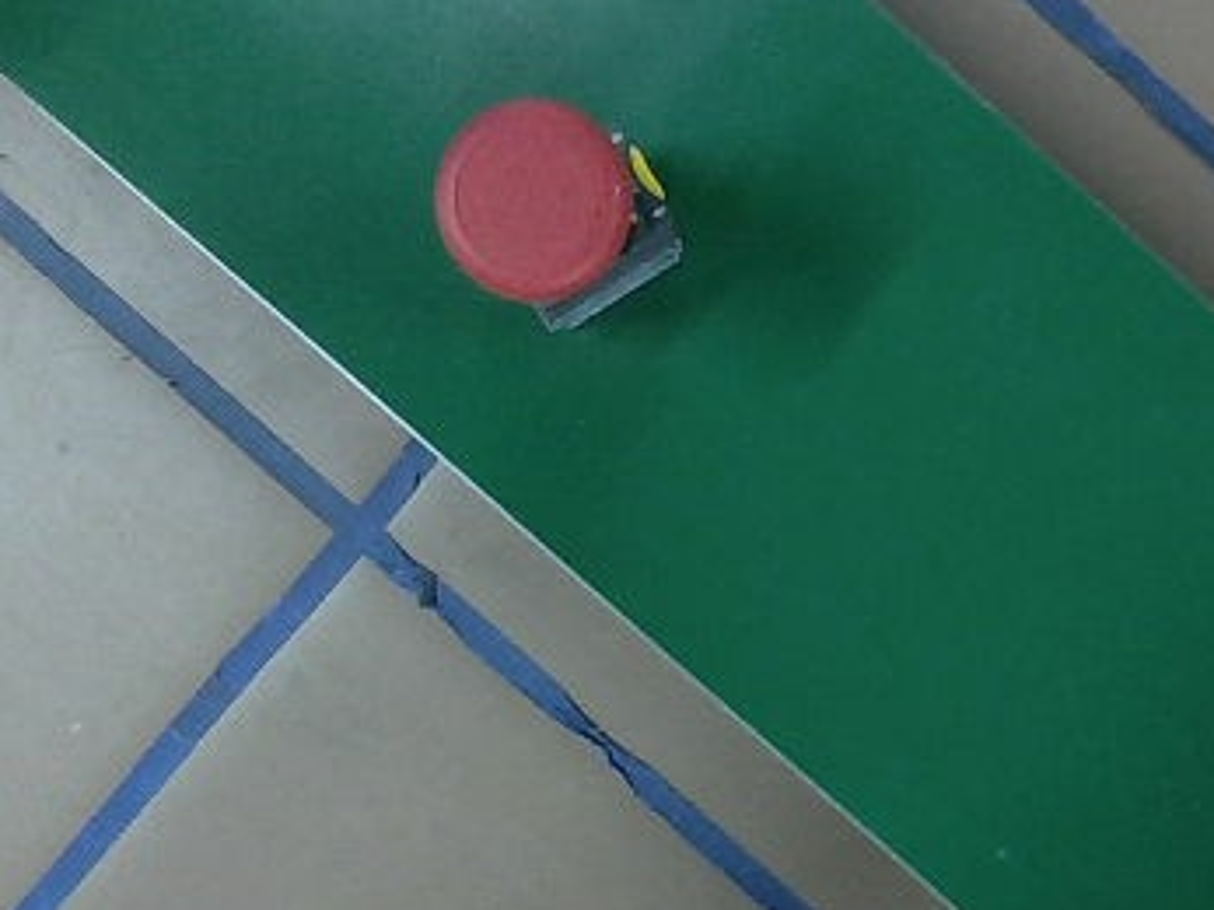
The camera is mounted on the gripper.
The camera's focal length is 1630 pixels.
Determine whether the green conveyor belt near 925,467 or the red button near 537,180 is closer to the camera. Closer: the red button
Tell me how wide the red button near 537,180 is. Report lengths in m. Somewhere near 0.039 m.
